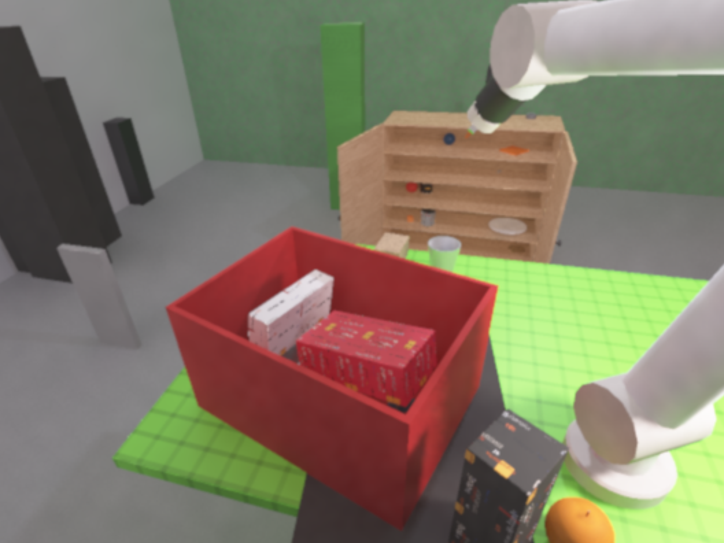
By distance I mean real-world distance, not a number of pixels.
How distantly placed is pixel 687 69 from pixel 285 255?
2.066 feet

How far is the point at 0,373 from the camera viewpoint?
184.6cm

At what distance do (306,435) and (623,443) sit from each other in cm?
40.2

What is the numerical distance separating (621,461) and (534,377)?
252 millimetres

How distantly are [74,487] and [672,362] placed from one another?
170.1 centimetres

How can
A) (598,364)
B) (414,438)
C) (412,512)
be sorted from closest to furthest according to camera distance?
(414,438) < (412,512) < (598,364)

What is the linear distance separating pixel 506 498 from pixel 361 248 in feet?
1.481

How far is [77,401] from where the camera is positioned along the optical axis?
1.718 metres

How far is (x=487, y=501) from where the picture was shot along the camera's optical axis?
471 millimetres

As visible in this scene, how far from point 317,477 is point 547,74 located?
2.192 ft

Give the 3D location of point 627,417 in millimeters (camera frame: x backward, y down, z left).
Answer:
(-552, 177, -320)

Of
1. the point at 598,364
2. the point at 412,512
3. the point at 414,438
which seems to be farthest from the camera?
the point at 598,364

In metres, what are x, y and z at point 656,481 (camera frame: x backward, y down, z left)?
(-0.612, 0.283, -0.394)

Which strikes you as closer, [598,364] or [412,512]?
[412,512]

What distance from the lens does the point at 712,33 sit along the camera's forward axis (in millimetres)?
417

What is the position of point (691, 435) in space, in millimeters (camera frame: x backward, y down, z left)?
(-568, 203, -407)

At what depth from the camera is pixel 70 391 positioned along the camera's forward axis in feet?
5.776

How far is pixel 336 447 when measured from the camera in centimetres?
57.0

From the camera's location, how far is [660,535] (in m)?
0.586

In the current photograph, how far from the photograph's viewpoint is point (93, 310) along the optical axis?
6.205 ft

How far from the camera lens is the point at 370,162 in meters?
2.307

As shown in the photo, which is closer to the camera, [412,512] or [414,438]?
[414,438]
